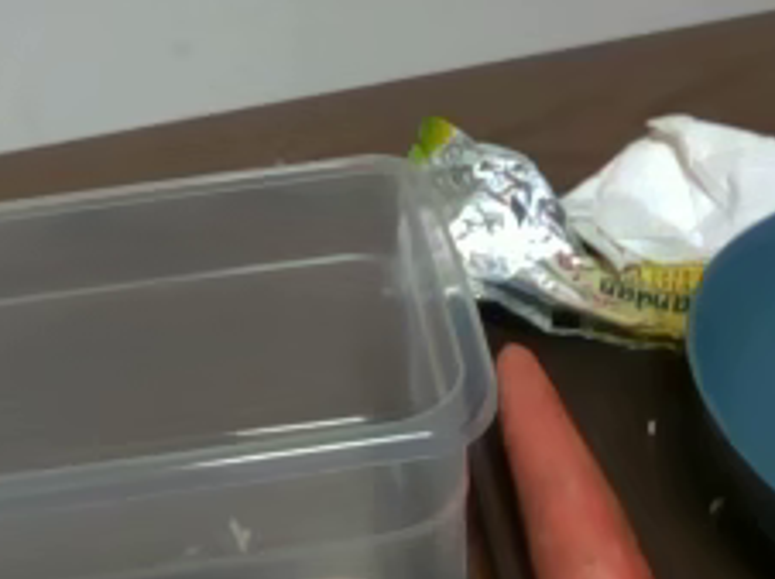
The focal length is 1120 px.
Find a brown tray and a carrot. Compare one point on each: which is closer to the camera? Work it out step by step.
Brown tray: pixel (625, 388), depth ~ 37.3 cm
Carrot: pixel (588, 560), depth ~ 28.1 cm
Compare the depths: 28.1 < 37.3
Closer to the camera: carrot
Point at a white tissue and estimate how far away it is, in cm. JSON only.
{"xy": [701, 179], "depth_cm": 43.4}
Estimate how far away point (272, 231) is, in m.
0.35
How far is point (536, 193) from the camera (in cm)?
42.1
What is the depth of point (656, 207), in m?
0.43
